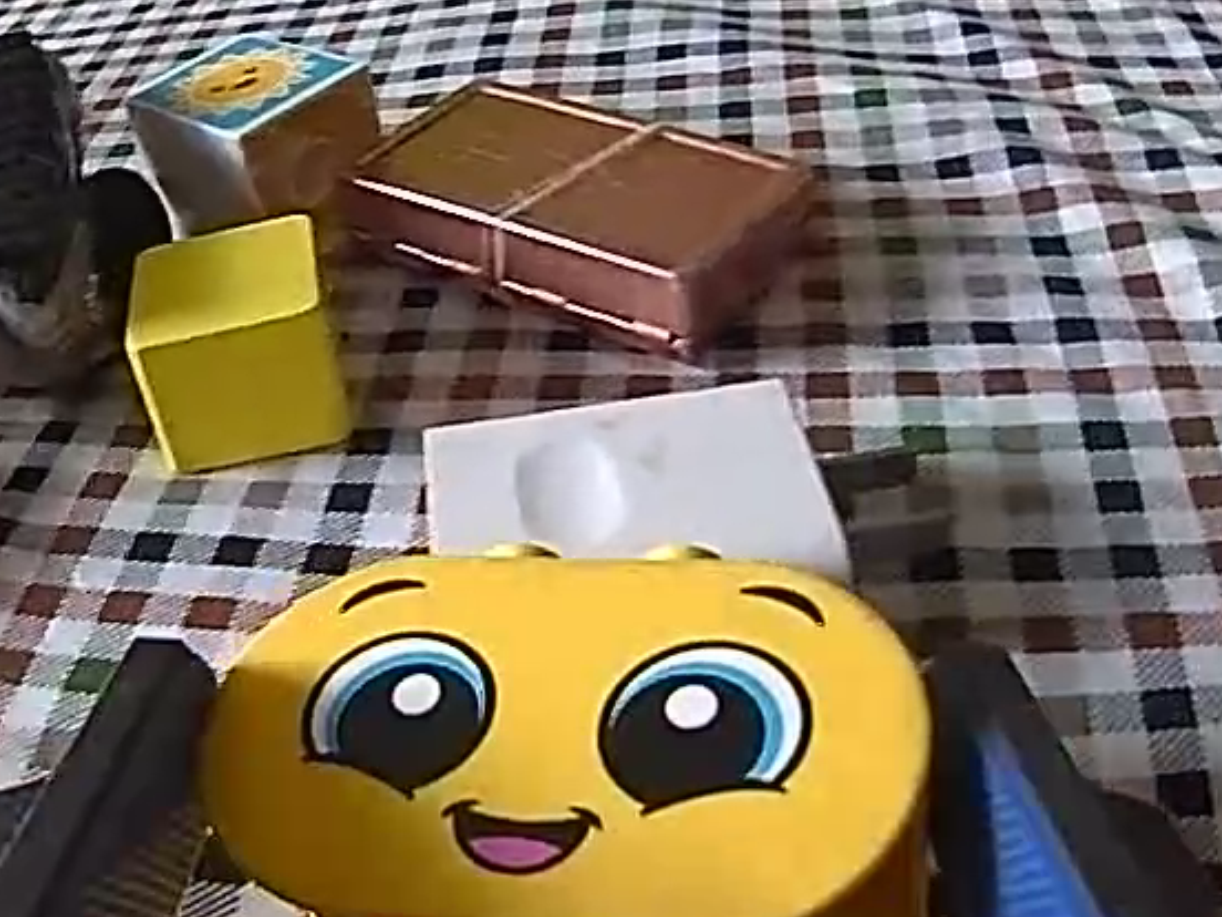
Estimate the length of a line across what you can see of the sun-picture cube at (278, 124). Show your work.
Actual size ~ 4.4 cm
Edges: (142, 146), (376, 109)
Size in pixels = sqrt((376 - 142)**2 + (146 - 109)**2) = 237 px
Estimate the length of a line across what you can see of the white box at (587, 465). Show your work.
Actual size ~ 4.9 cm
Edges: (422, 453), (824, 484)
Size in pixels = sqrt((824 - 422)**2 + (484 - 453)**2) = 403 px
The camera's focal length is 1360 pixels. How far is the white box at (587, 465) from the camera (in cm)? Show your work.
Distance from the camera = focal length * actual size / size in pixels = 1360 * 4.9 / 403 = 16.5 cm
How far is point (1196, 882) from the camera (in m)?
0.080
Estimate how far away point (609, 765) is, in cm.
10.3
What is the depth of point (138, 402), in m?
0.218
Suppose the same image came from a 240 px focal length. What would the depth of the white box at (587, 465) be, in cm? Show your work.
Distance from the camera = focal length * actual size / size in pixels = 240 * 4.9 / 403 = 2.9 cm
